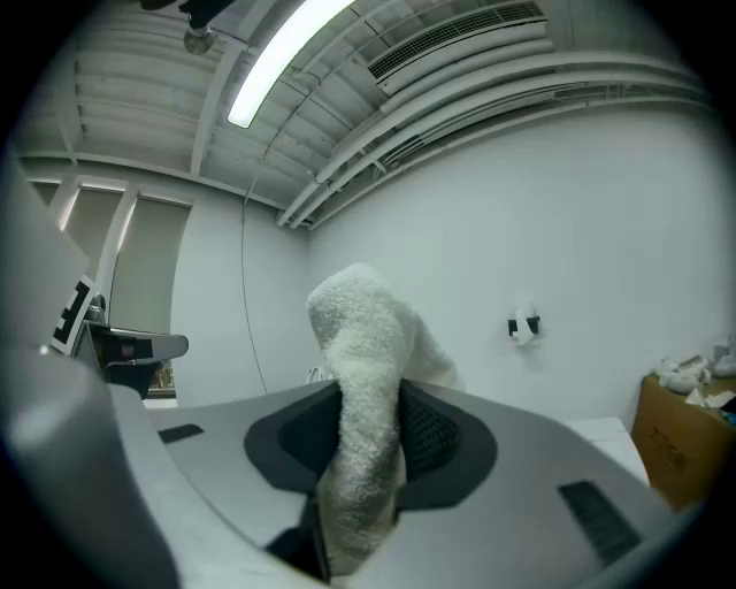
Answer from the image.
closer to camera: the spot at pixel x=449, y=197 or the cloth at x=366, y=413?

The cloth at x=366, y=413

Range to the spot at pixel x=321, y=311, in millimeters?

112 mm

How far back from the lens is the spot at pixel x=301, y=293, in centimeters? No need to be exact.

214 cm

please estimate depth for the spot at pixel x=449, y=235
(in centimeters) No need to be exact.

113 cm

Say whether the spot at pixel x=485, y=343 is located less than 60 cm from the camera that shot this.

No

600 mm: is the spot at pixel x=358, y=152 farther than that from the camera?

Yes

